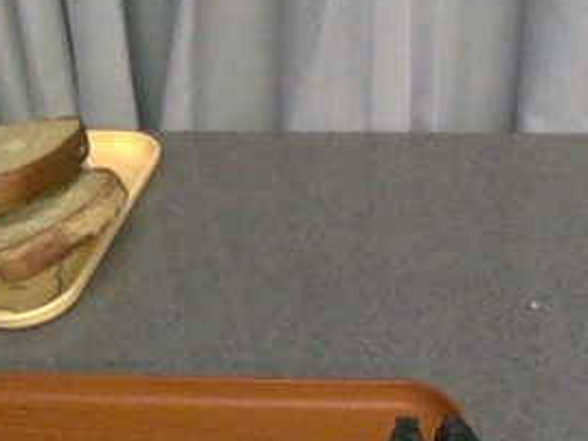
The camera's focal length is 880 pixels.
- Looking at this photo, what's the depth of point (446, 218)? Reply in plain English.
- The camera sees point (446, 218) at a depth of 22.7 inches.
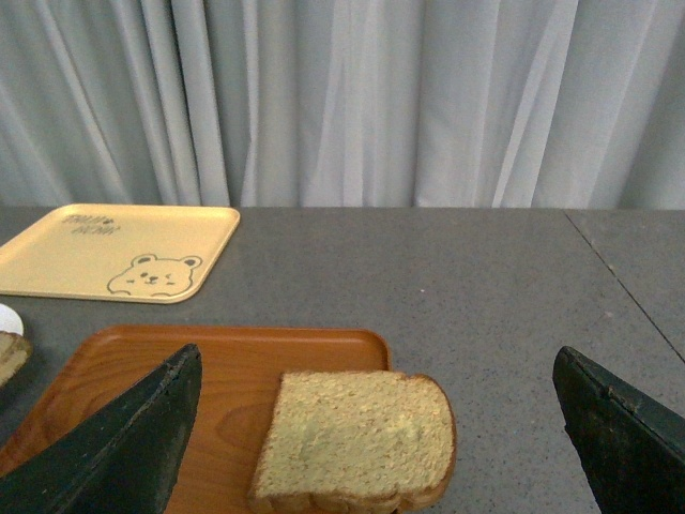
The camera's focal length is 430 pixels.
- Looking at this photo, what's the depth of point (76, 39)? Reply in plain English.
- The camera sees point (76, 39) at a depth of 22.5 inches.
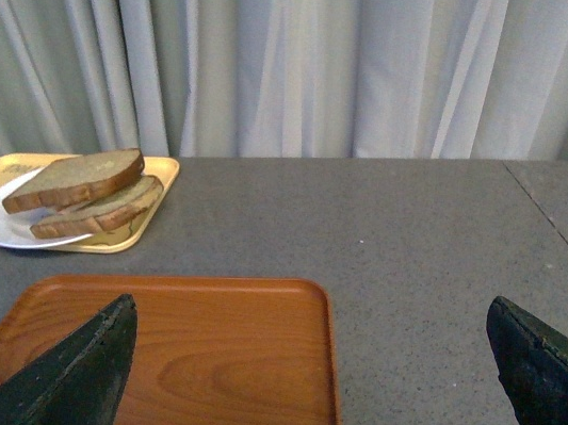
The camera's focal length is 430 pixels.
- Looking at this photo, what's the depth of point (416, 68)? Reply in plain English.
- The camera sees point (416, 68) at a depth of 22.4 inches.
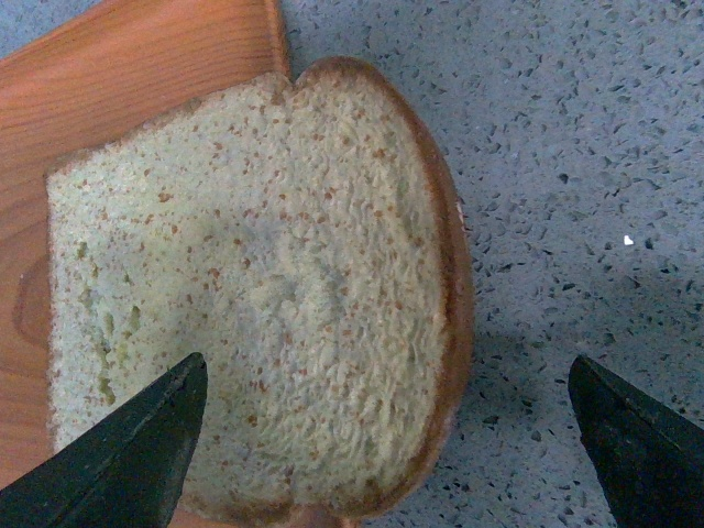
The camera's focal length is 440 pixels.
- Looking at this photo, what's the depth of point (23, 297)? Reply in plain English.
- The camera sees point (23, 297) at a depth of 7.2 inches.
